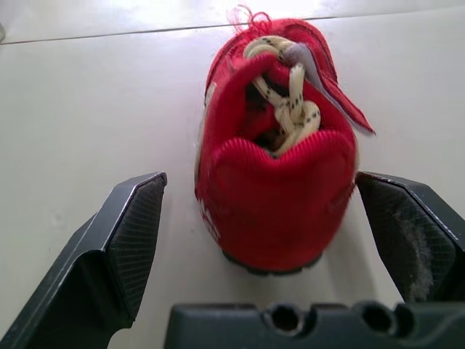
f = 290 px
### Grasp planning: width of the shoe at pixel [277, 163], in centimeters?
5.1 cm

### How far back from the lens is the shoe at pixel [277, 163], in centimeters?
7.4 cm

